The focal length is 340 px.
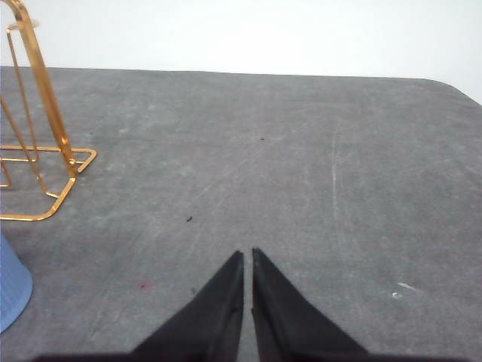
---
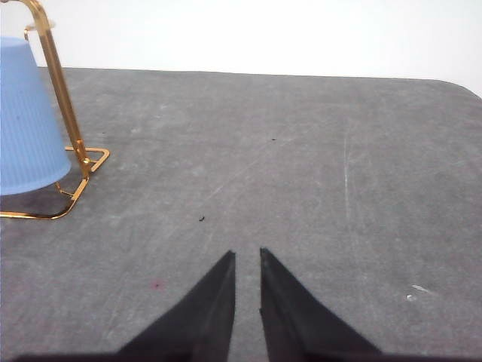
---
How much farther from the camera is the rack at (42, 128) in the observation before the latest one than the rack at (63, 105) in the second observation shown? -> 0.148 meters
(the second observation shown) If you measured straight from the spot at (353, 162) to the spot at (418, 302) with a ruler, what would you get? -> 0.196 meters
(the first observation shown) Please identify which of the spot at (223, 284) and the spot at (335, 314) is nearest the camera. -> The spot at (223, 284)
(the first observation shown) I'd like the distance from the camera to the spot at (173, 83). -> 0.626 meters
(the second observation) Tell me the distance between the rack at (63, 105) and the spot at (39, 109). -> 0.042 meters
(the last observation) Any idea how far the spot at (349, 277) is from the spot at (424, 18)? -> 0.570 meters
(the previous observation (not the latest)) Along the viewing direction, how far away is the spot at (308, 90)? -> 0.624 meters
